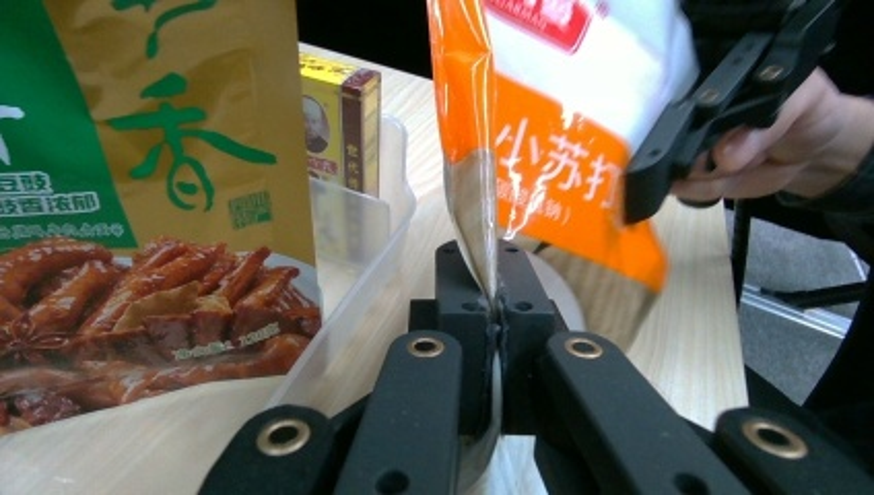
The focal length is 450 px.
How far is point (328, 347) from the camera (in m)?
0.22
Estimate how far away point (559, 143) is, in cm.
16.6
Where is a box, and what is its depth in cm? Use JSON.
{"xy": [339, 85], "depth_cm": 21.7}
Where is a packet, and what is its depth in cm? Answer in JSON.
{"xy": [161, 300], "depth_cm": 16.9}
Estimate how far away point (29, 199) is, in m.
0.13
